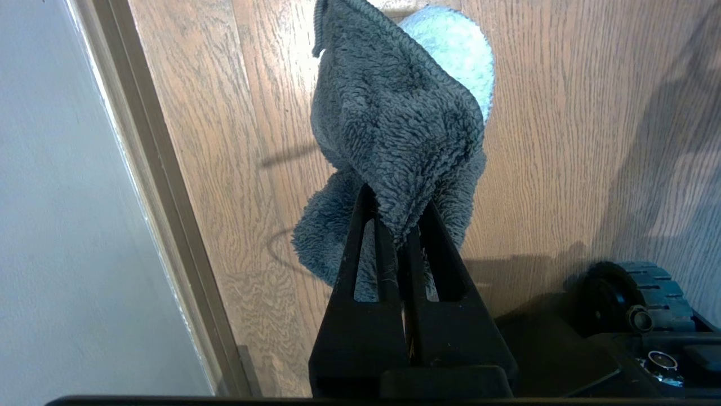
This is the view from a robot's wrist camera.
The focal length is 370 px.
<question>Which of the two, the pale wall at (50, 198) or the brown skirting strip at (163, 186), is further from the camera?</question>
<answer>brown skirting strip</answer>
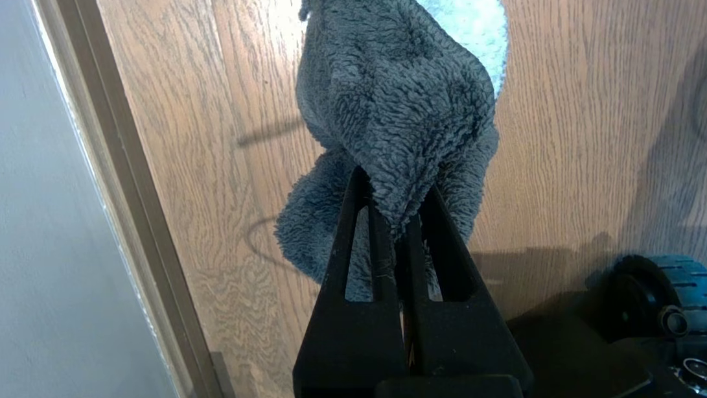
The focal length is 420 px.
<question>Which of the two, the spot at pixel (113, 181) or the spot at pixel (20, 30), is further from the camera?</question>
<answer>spot at pixel (113, 181)</answer>
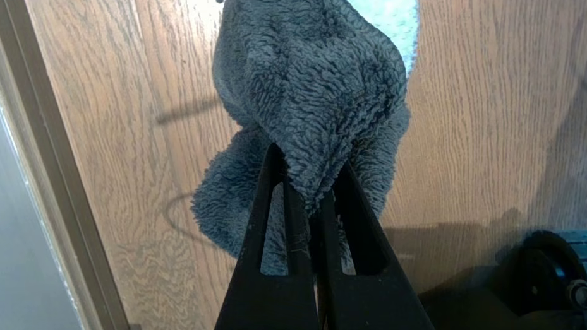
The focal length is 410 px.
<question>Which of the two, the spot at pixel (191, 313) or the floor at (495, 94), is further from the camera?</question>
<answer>spot at pixel (191, 313)</answer>
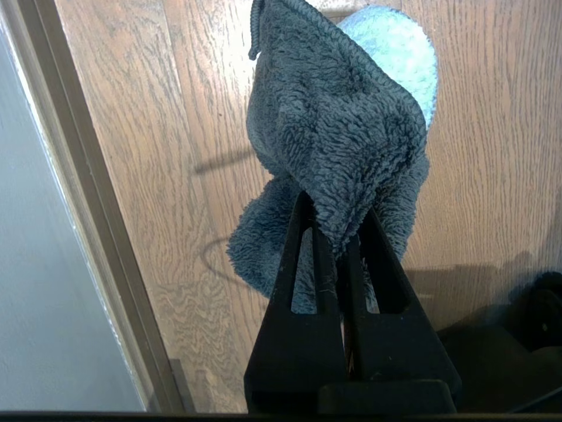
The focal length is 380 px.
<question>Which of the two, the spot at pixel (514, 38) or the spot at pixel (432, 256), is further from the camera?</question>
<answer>spot at pixel (432, 256)</answer>
